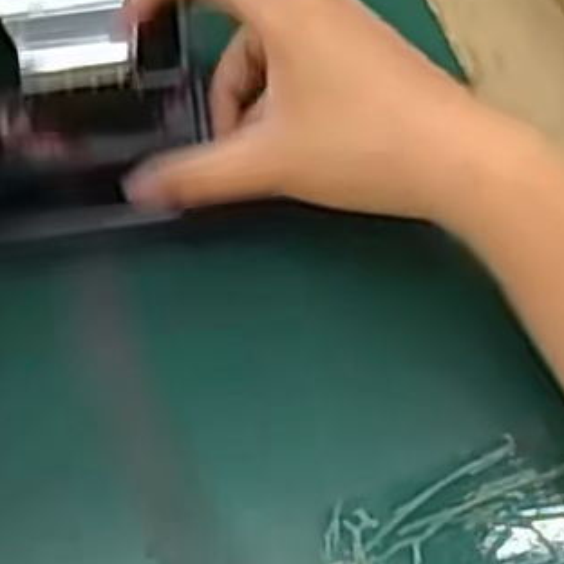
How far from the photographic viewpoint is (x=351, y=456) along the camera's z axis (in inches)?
16.44

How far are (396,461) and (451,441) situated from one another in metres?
0.021

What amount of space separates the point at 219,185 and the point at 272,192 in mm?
19

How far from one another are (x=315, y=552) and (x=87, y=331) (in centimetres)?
11.6

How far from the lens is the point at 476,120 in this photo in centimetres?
38.6

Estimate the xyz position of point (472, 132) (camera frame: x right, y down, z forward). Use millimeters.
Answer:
(60, -47, 384)

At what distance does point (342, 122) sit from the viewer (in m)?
0.385

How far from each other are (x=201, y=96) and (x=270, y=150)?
0.055 metres

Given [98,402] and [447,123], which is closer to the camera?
[447,123]

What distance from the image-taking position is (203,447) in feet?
1.382

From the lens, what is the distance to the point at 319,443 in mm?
419

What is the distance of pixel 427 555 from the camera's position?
1.335 ft

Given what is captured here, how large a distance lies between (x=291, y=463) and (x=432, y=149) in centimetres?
12.0

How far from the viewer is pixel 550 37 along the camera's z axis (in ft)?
1.592

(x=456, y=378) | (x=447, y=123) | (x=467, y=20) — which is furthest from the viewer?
(x=467, y=20)

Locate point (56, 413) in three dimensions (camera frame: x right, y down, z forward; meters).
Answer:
(-0.083, 0.048, 0.429)

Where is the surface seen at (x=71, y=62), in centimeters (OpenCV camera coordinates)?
(-9.7, -10.1, 54.2)

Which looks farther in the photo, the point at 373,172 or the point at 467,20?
the point at 467,20

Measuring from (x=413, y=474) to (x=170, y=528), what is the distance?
87mm

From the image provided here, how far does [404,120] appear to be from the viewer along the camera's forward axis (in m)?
0.382

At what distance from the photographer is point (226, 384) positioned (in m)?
0.426

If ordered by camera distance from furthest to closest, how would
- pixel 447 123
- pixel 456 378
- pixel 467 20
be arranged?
1. pixel 467 20
2. pixel 456 378
3. pixel 447 123

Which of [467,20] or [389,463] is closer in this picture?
[389,463]
